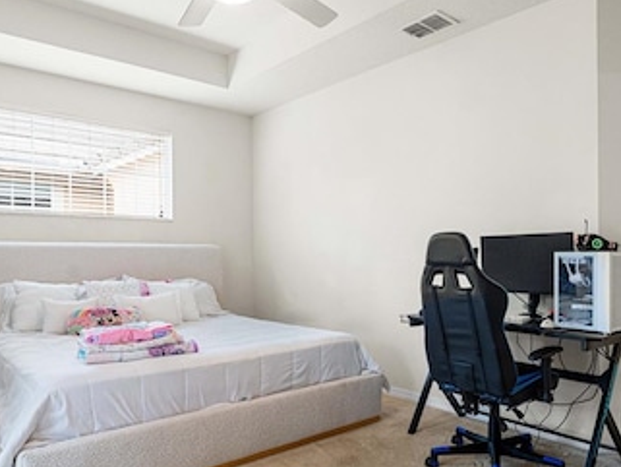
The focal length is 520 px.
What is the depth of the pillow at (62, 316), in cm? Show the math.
Opposite edges: (42, 305), (87, 305)
Actual size ≈ 31.5 cm
Apparent size = 87 − 42 = 45 px
Distance = focal length × actual size ÷ apparent size = 520 × 31.5 ÷ 45 = 364.0 cm
